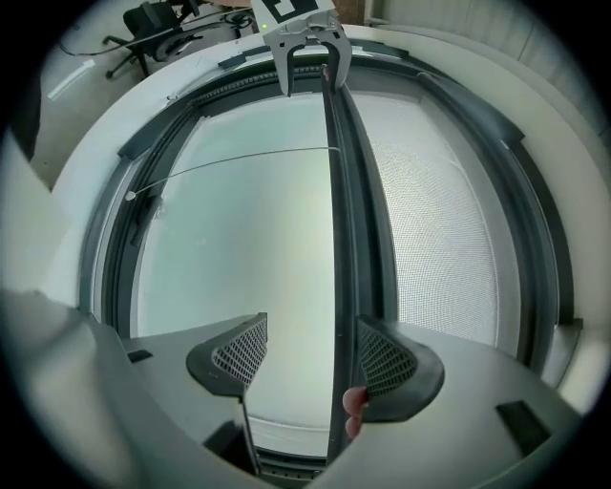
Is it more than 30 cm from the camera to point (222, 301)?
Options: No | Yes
No
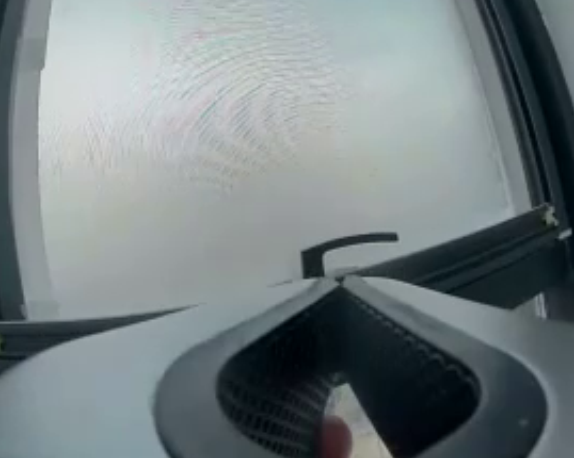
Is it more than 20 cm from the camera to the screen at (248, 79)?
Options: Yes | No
Yes
